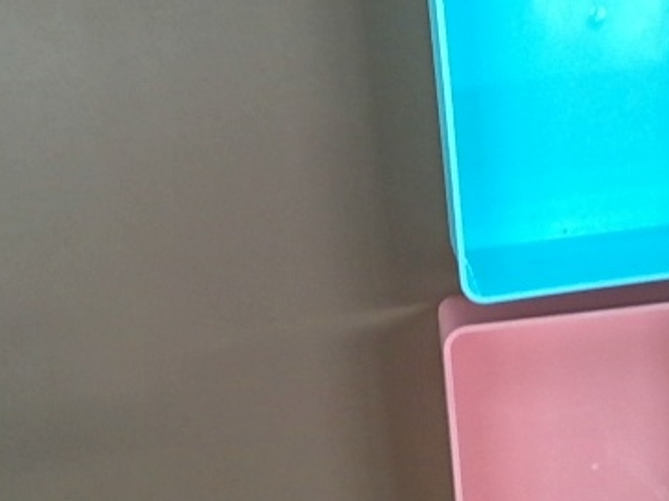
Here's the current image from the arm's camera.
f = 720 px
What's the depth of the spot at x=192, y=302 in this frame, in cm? 53.4 cm
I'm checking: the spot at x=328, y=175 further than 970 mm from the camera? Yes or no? no
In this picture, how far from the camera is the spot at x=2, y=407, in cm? 55.2 cm
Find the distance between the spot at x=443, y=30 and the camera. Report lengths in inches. 16.6 in
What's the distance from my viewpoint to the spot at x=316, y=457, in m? 0.558 m
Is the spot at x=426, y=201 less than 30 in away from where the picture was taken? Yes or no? yes
